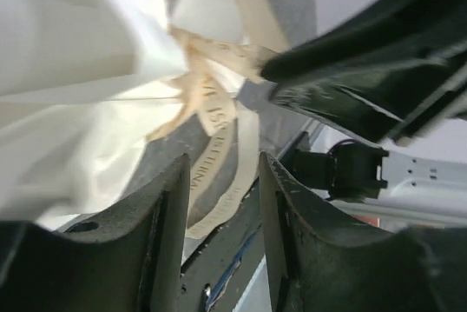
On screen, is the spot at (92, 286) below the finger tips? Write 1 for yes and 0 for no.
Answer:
1.
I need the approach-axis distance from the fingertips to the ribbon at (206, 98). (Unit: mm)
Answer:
62mm.
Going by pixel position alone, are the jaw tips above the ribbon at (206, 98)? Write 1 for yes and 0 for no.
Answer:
0.
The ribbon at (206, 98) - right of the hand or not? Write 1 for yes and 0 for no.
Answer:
0
